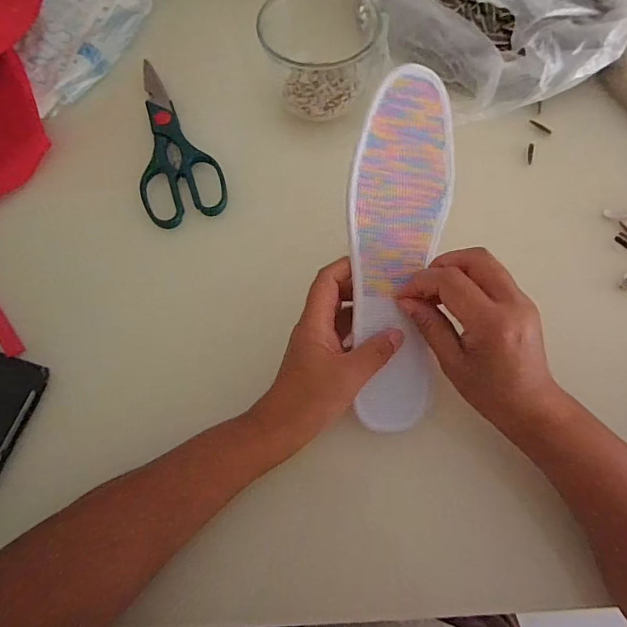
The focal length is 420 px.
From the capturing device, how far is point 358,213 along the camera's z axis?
0.283 meters

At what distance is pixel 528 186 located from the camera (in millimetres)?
404

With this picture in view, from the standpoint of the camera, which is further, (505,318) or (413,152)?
(413,152)

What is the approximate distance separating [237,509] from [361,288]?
0.192 m

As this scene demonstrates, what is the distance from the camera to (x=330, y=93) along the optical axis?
0.407 metres

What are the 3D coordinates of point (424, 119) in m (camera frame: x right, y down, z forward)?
(0.077, -0.134, 0.290)

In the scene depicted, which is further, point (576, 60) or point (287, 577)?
point (576, 60)

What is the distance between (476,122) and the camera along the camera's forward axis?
1.350 feet

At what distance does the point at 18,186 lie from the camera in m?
0.410

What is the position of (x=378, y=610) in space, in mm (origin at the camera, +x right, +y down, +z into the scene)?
(50, 230, 325)

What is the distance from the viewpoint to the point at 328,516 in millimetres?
346

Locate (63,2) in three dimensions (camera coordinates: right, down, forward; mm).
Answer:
(-277, -344, 465)

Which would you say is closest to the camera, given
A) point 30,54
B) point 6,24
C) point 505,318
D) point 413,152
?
point 505,318

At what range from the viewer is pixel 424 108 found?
289mm

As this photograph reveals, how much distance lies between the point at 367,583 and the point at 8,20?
57.9 centimetres

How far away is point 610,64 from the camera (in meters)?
0.417

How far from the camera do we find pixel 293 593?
1.051ft

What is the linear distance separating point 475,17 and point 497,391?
1.379 ft

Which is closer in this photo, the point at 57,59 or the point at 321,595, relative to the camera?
the point at 321,595

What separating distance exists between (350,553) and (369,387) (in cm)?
15.0

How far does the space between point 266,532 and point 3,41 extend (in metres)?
0.497

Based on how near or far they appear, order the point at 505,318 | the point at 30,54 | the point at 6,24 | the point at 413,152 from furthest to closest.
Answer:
the point at 30,54 → the point at 6,24 → the point at 413,152 → the point at 505,318

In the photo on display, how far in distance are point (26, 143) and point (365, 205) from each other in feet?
1.175
